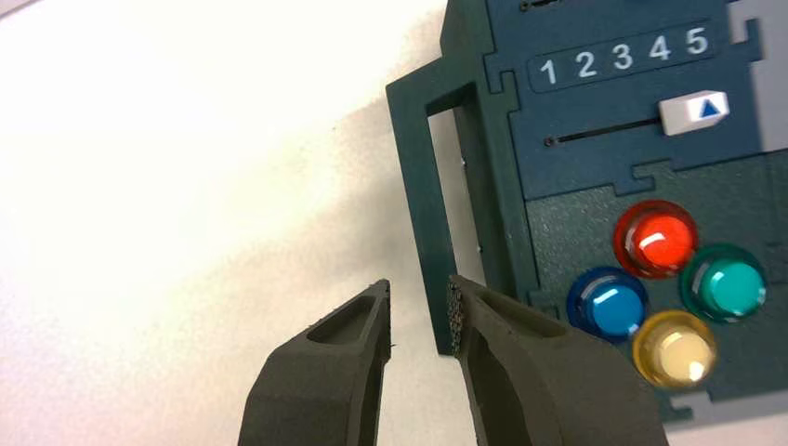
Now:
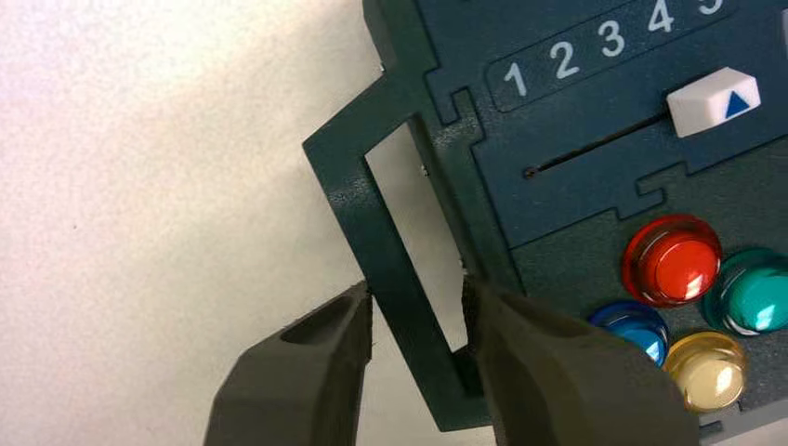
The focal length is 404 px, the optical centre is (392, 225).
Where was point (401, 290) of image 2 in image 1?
moved
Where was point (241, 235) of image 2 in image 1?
out of view
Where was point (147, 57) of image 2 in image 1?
hidden
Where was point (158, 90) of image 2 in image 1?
hidden
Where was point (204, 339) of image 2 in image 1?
out of view
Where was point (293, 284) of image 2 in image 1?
out of view
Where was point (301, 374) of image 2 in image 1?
on the gripper
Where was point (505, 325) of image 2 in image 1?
on the gripper
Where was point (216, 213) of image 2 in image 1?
out of view
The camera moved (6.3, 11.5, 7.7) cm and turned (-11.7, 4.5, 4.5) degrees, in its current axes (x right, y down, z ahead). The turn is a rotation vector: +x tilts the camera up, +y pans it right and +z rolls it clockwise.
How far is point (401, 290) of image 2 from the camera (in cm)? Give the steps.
Same point in image 1: it moved, so can't triangulate
Depth ~ 13.5 cm
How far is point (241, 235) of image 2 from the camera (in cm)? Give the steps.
Same point in image 1: out of view, so can't triangulate
Depth ~ 21.8 cm
